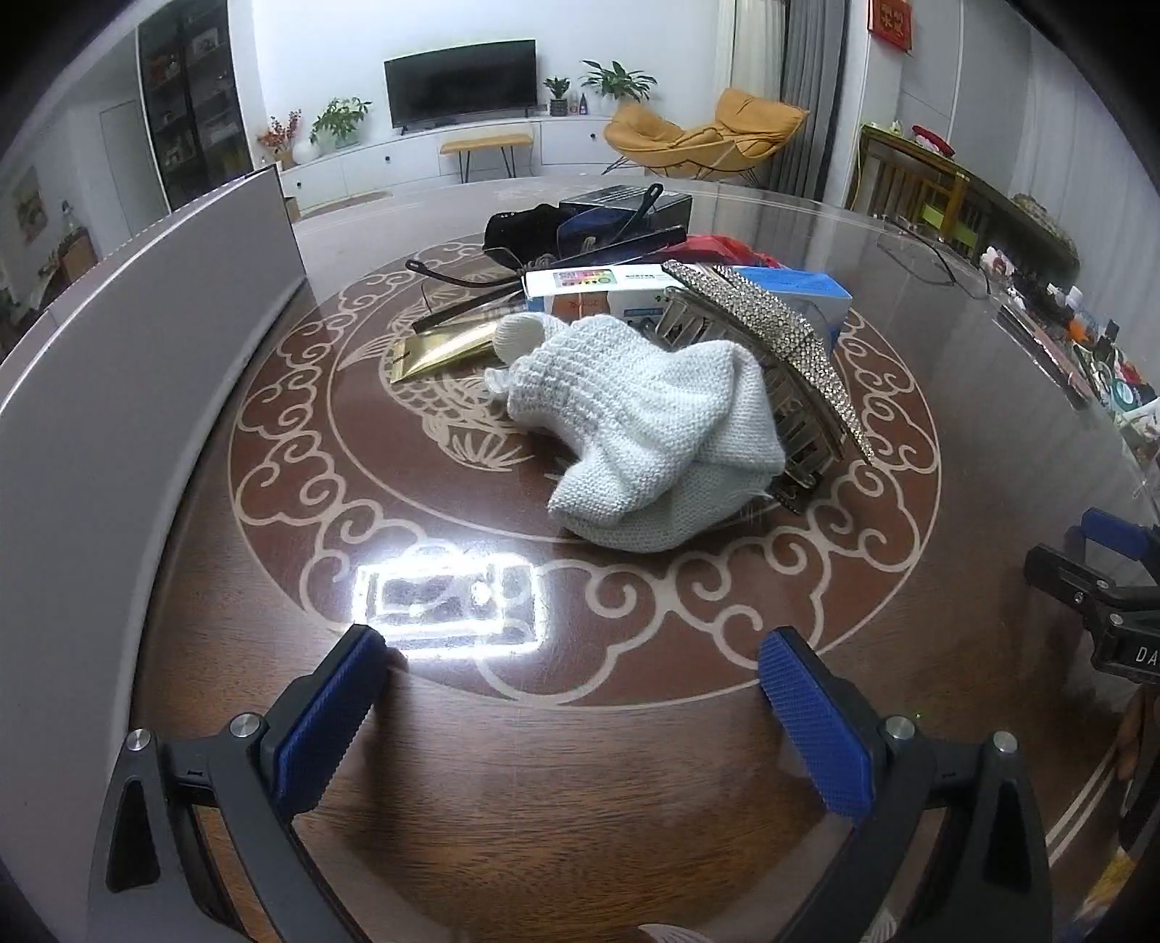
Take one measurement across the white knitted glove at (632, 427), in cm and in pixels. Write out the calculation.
True size: about 6.2 cm
Endpoints: (607, 548), (651, 342)
Size in the image = sqrt((651 - 607)^2 + (548 - 342)^2) = 211 px
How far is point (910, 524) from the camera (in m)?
0.135
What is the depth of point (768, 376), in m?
0.124
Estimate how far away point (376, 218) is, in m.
0.347
